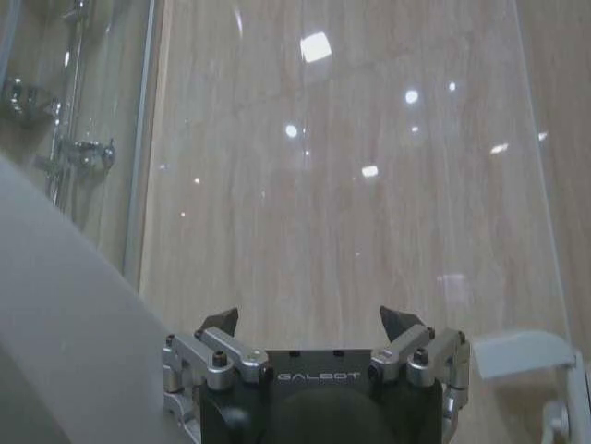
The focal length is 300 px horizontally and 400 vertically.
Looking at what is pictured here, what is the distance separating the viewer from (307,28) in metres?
0.818

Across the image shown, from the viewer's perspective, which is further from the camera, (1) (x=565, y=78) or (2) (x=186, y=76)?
(2) (x=186, y=76)

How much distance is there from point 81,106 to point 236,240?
81.9 cm

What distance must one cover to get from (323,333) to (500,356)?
31.9 cm

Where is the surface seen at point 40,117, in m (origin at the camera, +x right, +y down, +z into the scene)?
(-1.177, -0.384, 1.310)

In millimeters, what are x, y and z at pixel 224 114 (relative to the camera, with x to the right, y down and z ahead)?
(-232, -264, 898)

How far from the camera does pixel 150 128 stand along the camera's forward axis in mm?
1013

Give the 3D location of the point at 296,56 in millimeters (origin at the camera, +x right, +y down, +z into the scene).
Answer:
(-12, -360, 819)

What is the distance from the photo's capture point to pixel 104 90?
1.079m

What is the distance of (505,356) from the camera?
1.308 ft

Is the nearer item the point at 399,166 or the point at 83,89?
the point at 399,166

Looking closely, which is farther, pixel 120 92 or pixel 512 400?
pixel 120 92

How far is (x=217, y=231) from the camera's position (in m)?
0.813

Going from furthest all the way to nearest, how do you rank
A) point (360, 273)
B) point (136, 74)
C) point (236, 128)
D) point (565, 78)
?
1. point (136, 74)
2. point (236, 128)
3. point (360, 273)
4. point (565, 78)

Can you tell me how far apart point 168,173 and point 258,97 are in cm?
35.1

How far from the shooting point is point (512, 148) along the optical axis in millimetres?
560

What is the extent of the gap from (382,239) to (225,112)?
0.561m

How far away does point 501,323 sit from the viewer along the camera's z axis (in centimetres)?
50.7

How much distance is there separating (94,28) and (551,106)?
1.526 m

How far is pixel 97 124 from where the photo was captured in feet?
3.439

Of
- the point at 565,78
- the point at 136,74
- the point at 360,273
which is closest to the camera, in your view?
the point at 565,78

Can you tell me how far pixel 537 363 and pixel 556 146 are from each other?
0.265 meters

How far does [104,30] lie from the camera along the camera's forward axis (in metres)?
1.174
